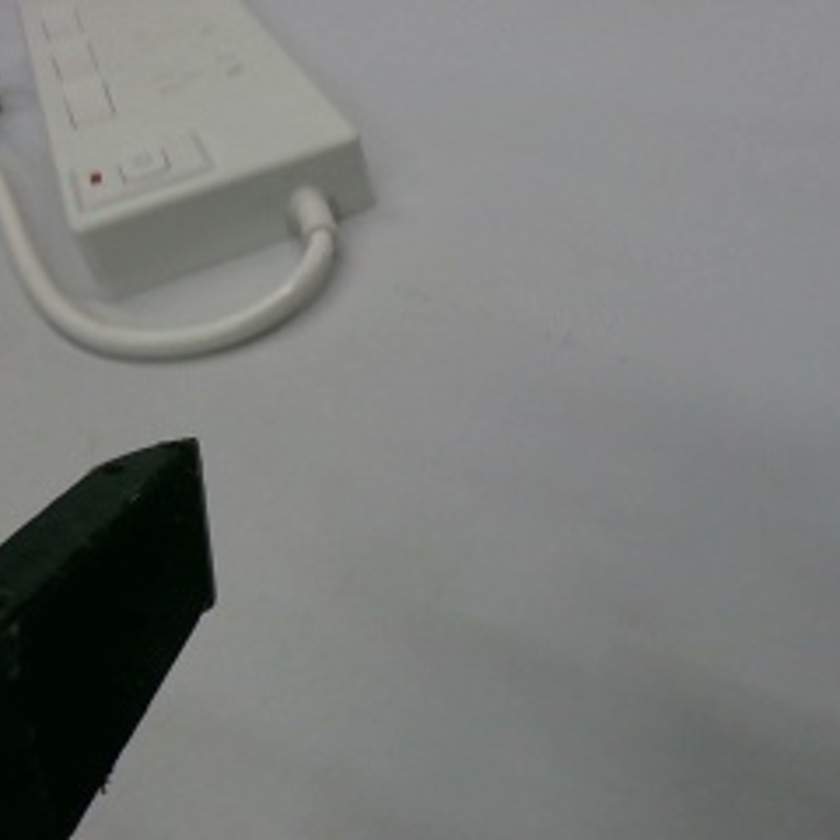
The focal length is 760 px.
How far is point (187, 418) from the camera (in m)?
0.184
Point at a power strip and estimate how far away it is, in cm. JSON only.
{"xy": [197, 131], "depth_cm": 23.2}
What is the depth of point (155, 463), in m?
0.084
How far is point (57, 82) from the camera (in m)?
0.270
